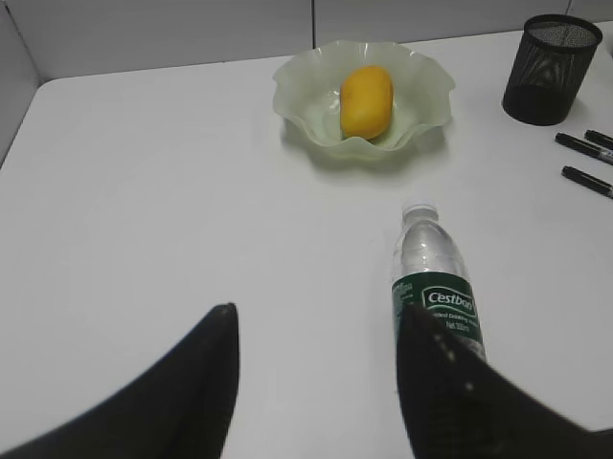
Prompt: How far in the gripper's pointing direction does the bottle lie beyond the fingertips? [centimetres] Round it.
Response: 22 cm

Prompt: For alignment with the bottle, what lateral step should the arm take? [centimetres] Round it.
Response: 9 cm to the right

